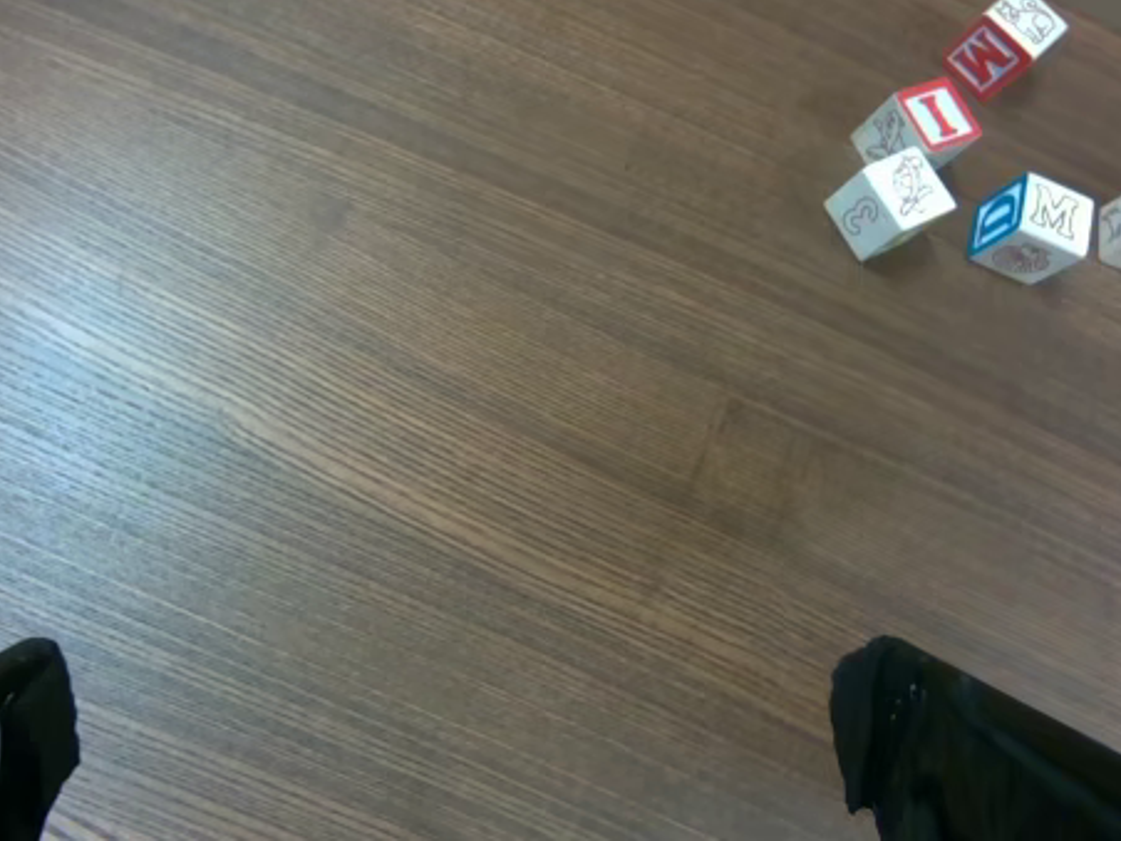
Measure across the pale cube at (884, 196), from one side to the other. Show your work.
Physical size: about 3.2 cm
Edge pixels: (866, 166), (909, 236)
Apparent size = sqrt((909 - 866)^2 + (236 - 166)^2) = 82 px
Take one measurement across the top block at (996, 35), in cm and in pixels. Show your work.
Physical size: about 2.9 cm
Edge pixels: (980, 19), (1027, 66)
Apparent size = sqrt((1027 - 980)^2 + (66 - 19)^2) = 66 px
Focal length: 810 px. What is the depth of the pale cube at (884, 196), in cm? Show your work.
Distance from the camera = focal length * physical size / apparent size = 810 * 3.2 / 82 = 31.6 cm
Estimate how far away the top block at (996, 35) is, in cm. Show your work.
Distance from the camera = focal length * physical size / apparent size = 810 * 2.9 / 66 = 35.6 cm
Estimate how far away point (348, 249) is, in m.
0.300
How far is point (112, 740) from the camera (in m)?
0.241
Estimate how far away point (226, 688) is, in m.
0.250
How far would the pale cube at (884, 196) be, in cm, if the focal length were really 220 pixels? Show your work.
Distance from the camera = focal length * physical size / apparent size = 220 * 3.2 / 82 = 8.6 cm
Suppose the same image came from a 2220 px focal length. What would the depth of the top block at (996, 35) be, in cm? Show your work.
Distance from the camera = focal length * physical size / apparent size = 2220 * 2.9 / 66 = 97.5 cm
